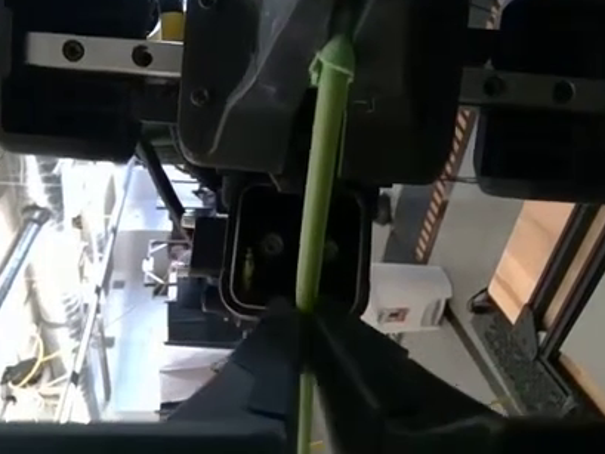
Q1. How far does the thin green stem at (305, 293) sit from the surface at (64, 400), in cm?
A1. 509.0 centimetres

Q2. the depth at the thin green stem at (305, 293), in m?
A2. 0.097 metres

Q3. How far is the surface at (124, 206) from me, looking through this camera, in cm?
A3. 530.9 centimetres

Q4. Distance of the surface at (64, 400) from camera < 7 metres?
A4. Yes

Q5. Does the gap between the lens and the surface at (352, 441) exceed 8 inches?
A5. No

